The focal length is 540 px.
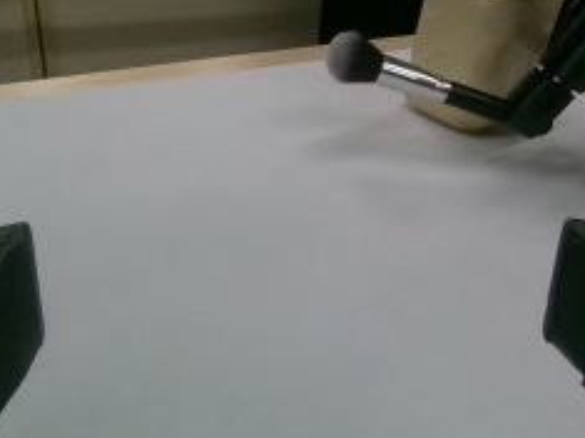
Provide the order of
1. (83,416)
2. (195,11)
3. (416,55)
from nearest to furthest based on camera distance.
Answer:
1. (83,416)
2. (416,55)
3. (195,11)

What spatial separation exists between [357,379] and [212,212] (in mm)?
133

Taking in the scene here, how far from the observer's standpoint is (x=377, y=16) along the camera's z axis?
4.801 ft

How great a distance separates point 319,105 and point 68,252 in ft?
0.884

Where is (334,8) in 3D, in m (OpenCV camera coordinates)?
(0.114, -0.581, 1.496)

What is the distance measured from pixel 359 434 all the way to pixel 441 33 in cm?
32.8

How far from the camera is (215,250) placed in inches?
11.18

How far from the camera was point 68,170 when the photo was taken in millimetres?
332

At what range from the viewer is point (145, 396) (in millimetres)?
203

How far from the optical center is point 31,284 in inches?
3.25

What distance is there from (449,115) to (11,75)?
133.8 centimetres

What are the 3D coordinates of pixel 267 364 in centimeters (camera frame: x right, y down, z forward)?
(-1.1, 6.0, 22.5)

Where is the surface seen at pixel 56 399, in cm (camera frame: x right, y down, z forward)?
(-8.9, 6.8, 19.6)

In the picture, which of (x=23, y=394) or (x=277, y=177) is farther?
(x=277, y=177)

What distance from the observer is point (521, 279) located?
0.972ft

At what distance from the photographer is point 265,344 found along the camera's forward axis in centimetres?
23.4

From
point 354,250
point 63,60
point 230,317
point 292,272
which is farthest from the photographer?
point 63,60

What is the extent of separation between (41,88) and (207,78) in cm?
16.0

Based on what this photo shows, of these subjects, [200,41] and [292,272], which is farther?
[200,41]

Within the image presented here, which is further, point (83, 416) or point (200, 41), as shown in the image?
point (200, 41)

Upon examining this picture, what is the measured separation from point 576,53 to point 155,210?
0.286m

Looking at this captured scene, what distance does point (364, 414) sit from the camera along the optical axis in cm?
21.2

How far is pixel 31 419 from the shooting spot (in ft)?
0.617
